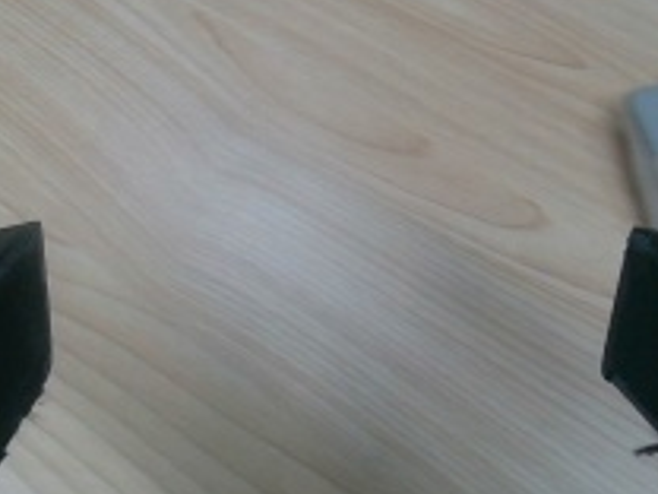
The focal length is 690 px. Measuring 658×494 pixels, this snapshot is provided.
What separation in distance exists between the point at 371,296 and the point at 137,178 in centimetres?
8.2

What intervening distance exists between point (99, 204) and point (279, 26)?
0.305ft

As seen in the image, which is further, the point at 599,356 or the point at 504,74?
the point at 504,74

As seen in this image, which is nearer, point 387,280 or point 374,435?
point 374,435

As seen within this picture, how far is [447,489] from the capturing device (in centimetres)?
17.7

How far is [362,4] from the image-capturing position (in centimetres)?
25.2

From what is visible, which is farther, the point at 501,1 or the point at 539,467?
the point at 501,1

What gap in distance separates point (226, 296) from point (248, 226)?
24mm

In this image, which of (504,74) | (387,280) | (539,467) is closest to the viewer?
(539,467)

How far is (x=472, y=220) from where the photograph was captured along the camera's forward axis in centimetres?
21.3

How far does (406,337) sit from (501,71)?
104mm

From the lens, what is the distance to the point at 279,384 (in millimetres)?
187

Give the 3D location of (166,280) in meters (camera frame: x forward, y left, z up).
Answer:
(0.199, 0.048, -0.010)

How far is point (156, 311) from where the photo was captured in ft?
0.64

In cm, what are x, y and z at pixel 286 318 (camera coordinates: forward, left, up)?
(19.5, 1.2, -2.0)

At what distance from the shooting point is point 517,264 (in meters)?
0.21

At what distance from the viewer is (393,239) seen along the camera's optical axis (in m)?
0.21

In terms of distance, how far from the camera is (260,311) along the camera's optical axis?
0.643 ft

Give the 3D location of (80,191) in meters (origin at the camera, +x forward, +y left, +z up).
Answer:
(0.211, 0.079, 0.017)

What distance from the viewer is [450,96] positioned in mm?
235

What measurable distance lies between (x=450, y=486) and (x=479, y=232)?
7.4 centimetres

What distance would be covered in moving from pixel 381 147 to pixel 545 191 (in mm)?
52

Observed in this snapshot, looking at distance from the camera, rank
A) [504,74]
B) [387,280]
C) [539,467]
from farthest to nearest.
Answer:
[504,74] > [387,280] > [539,467]
